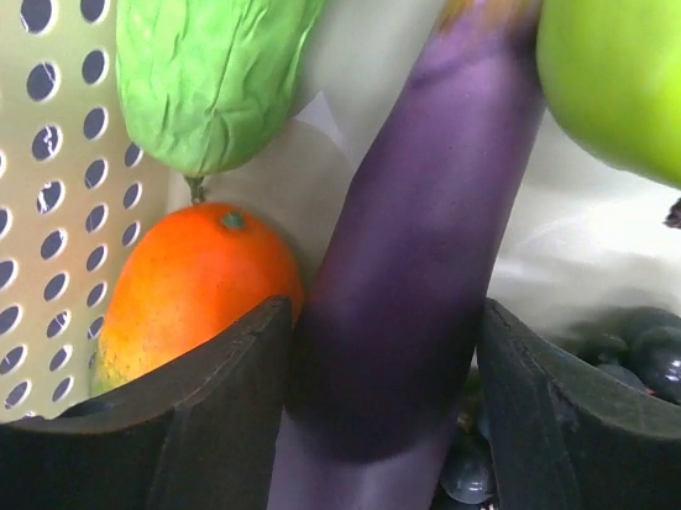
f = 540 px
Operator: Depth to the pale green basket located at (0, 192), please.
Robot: Approximately 120 millimeters.
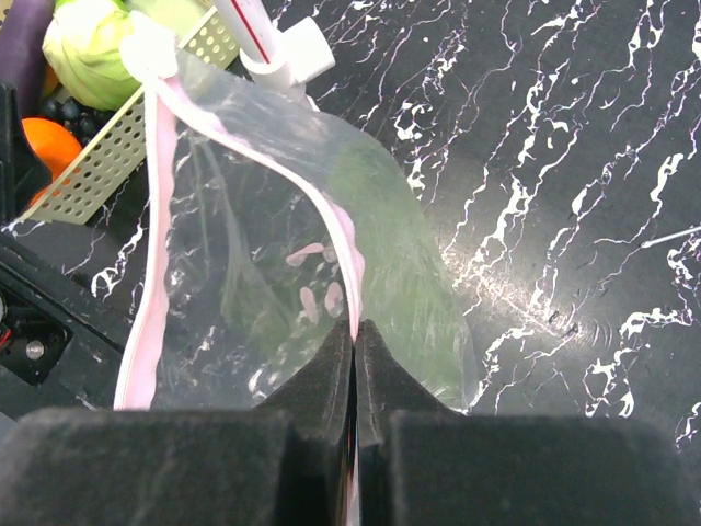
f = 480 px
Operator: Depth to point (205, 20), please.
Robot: Approximately 438 millimeters.
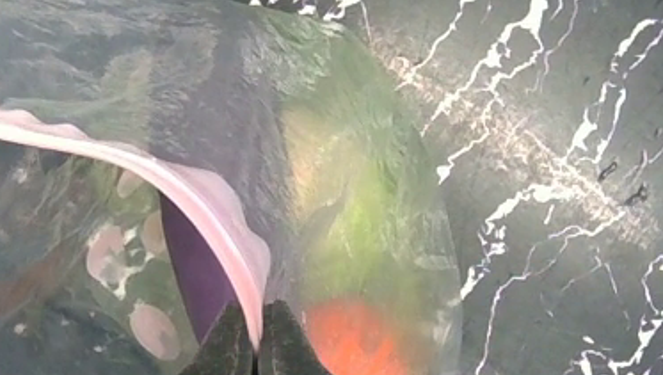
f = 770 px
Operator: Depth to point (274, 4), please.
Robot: Approximately 453 millimeters.
